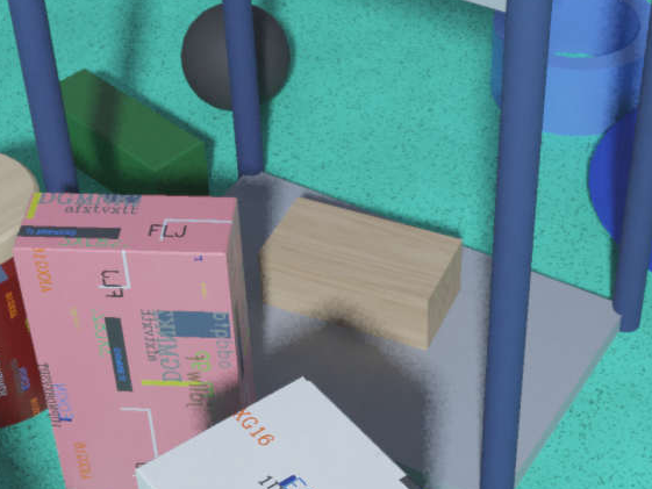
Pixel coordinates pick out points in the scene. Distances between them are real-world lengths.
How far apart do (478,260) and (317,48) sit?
0.240m

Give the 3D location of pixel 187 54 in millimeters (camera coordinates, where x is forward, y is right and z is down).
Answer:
(910, -82, -114)

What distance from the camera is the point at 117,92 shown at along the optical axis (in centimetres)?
89.1

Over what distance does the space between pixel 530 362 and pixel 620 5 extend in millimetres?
288

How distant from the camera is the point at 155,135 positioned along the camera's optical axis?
0.858m

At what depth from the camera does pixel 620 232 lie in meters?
0.818

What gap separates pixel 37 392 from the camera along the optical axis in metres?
0.742

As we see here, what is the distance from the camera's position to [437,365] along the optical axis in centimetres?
75.9

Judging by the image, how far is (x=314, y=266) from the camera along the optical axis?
0.765 m

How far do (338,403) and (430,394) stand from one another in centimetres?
4.5

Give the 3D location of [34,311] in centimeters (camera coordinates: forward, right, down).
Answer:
(63.9, -12.2, 2.8)

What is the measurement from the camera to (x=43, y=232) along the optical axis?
0.623m

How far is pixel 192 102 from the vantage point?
0.951 meters
